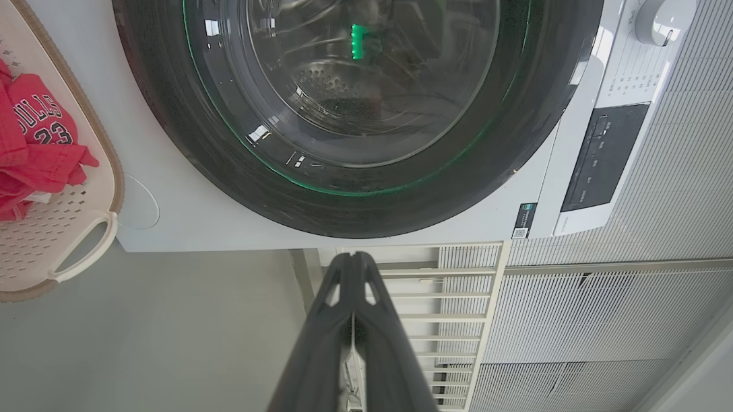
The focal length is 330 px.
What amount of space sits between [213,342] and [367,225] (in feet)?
2.289

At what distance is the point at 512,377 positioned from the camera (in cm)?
205.6

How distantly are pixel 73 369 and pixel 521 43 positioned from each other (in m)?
0.735

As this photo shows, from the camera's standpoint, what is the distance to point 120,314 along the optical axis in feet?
1.758

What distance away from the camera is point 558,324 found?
1853 millimetres

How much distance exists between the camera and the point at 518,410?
216.9 cm

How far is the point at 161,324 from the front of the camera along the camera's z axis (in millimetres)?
649

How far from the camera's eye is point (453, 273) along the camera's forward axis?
1.701 meters

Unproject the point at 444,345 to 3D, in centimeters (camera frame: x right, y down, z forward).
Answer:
(47.0, 84.4, 192.4)

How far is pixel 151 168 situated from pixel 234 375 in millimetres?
836

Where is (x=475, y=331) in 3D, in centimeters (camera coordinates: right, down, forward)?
(62.9, 72.2, 184.3)

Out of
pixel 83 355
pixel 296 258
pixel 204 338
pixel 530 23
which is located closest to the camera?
pixel 530 23

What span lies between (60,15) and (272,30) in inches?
10.11

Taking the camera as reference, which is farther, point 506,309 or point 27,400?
point 506,309

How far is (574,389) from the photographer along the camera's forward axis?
6.702 ft

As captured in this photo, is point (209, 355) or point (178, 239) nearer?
point (178, 239)

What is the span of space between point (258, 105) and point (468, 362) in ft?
6.666

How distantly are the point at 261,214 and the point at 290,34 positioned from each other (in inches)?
8.90

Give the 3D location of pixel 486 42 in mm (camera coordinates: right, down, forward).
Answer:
(129, -175, 366)

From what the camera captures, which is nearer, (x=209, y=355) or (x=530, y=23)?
(x=530, y=23)

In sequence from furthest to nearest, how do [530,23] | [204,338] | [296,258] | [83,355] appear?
1. [296,258]
2. [204,338]
3. [83,355]
4. [530,23]

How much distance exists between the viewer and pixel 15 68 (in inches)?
11.85

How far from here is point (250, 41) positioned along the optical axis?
387 mm
